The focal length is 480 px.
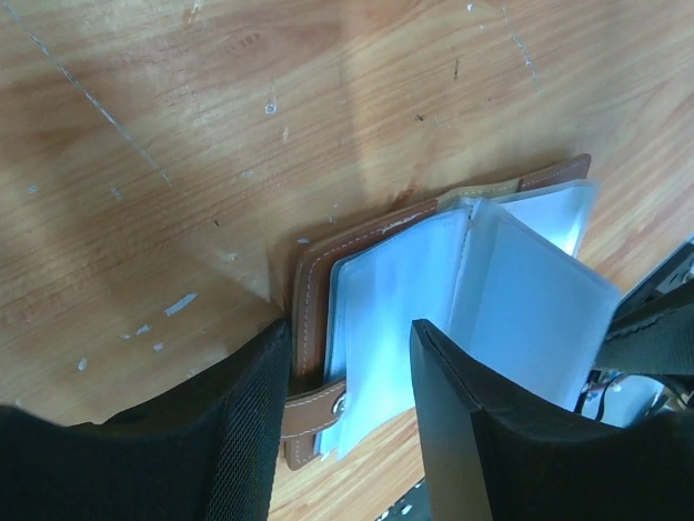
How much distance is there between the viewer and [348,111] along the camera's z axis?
0.422 feet

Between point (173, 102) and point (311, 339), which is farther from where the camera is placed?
point (311, 339)

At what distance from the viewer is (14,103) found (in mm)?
83

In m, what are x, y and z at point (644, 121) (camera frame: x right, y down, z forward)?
(0.158, -0.074, 0.252)

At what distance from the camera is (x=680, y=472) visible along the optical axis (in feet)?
0.105

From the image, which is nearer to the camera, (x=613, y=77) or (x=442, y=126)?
(x=442, y=126)

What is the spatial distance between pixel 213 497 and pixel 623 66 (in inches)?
9.22

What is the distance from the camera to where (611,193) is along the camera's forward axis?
0.270 m

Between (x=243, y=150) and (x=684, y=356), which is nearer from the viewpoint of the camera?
(x=243, y=150)

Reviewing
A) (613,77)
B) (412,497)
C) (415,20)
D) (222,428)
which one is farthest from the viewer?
(412,497)

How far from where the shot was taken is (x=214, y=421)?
0.071 m

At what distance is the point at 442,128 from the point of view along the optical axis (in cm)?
15.5

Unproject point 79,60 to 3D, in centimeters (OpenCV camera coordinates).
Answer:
(-4.8, -3.6, 8.6)

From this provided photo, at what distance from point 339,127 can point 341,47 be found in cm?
2.0

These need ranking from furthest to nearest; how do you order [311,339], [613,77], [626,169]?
[626,169] > [613,77] > [311,339]

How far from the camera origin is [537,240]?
0.507 ft

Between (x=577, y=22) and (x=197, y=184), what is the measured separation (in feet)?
0.500

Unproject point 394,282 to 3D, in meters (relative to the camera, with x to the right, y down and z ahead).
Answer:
(0.016, 0.008, 0.165)

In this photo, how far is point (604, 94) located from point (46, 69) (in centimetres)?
21.5

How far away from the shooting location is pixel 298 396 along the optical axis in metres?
0.159

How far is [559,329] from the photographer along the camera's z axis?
0.492 feet

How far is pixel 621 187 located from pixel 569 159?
0.082 metres

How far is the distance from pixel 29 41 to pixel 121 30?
0.015 m
